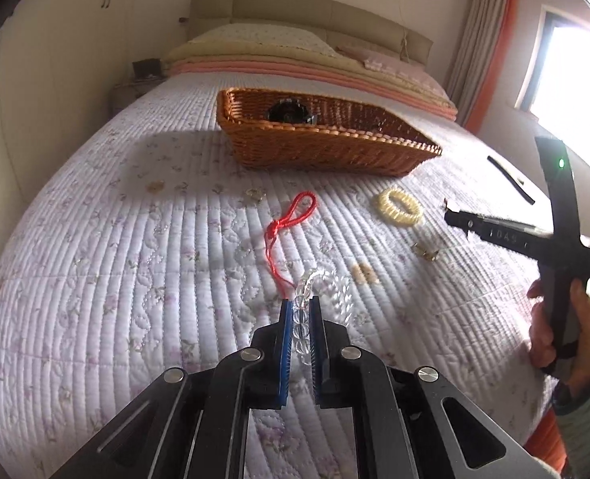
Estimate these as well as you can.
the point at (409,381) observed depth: 2.4 inches.
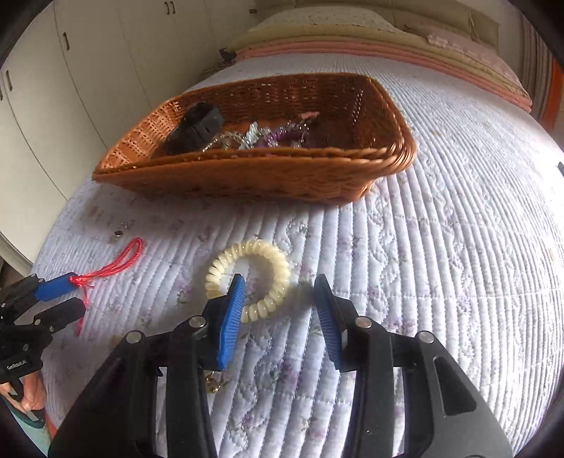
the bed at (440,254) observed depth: 5.0 inches.
